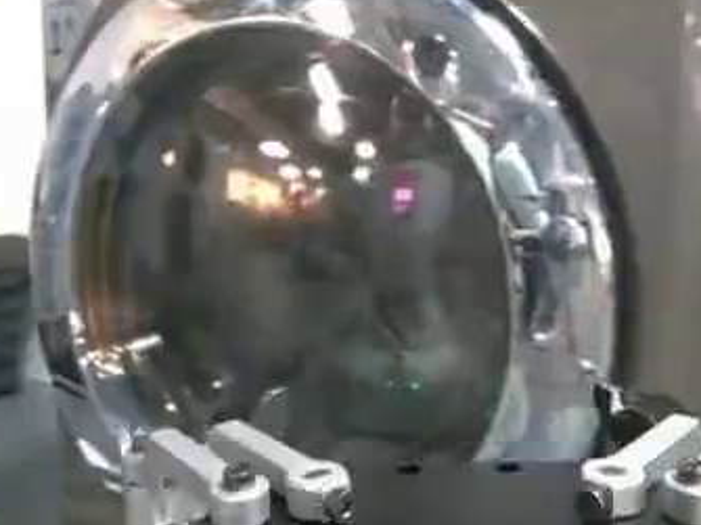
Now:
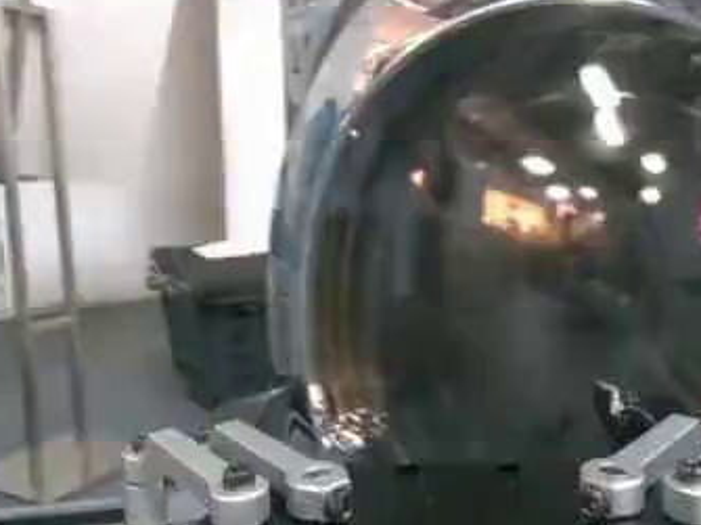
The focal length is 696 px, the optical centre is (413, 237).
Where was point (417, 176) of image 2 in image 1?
[169, 157]
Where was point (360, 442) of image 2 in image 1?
[118, 376]
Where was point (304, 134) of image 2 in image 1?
[63, 114]
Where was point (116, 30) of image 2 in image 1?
out of view
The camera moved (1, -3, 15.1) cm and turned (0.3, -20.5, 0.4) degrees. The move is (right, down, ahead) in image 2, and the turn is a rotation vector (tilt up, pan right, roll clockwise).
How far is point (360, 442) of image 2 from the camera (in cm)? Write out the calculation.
Same point in image 1: (118, 376)
Lens distortion: small
Without the rotation = (118, 376) rotated by (-0.3, 20.5, -0.4) degrees = (384, 370)
Parallax in y = 370 - 442 = -72 px
Pixels from centre = 370 - 237 = 133 px
Depth = (focal length · move down - pixels from centre · move ahead) / parallax = (696 · (-3) - 133 · 15.1) / (-72) = (-2088 - 2008.3) / (-72) = -4096.3 / (-72) = 56.9 cm
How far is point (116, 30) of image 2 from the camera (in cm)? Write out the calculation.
Same point in image 1: out of view, so can't triangulate
Estimated depth ≈ 162.5 cm
